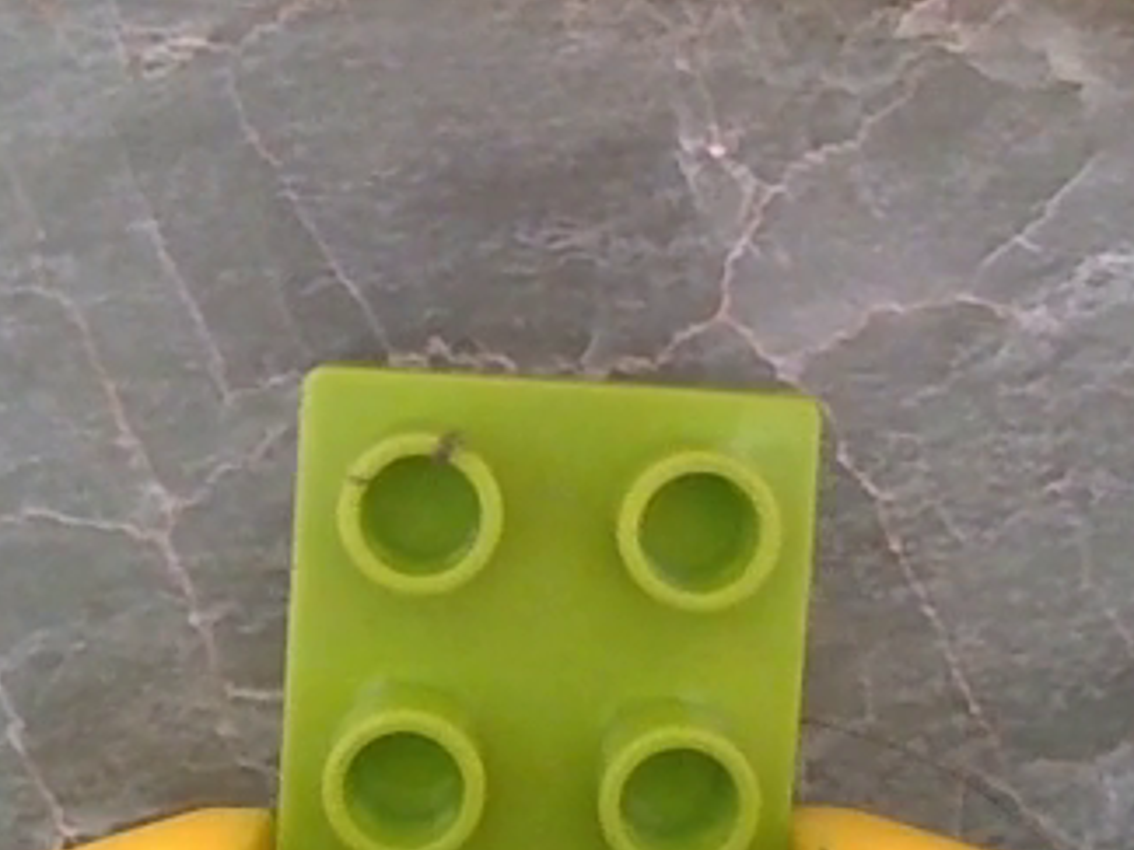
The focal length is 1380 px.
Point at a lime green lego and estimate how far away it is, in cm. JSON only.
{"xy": [554, 799], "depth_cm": 8.4}
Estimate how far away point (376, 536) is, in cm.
8.4
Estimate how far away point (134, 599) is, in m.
0.09
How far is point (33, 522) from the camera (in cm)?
9.3
